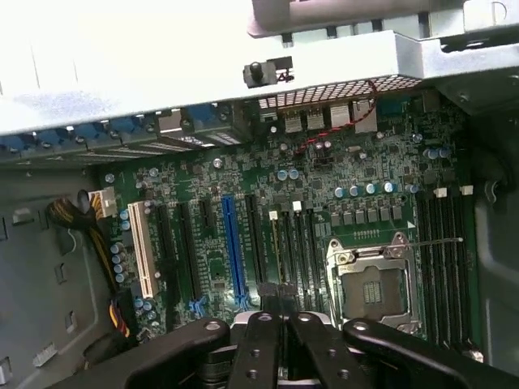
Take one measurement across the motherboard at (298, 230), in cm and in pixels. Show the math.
Real size ≈ 32.0 cm
Edge pixels: (113, 245), (473, 216)
Size in pixels = √((473 − 113)² + (245 − 216)²) = 361 px
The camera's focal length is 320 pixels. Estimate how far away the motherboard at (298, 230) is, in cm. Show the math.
Depth = focal length × real size ÷ size in pixels = 320 × 32.0 ÷ 361 = 28.4 cm
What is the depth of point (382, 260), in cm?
27.6
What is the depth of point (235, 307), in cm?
29.6
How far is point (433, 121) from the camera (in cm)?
26.8
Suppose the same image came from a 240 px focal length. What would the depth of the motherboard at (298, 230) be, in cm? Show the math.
Depth = focal length × real size ÷ size in pixels = 240 × 32.0 ÷ 361 = 21.3 cm
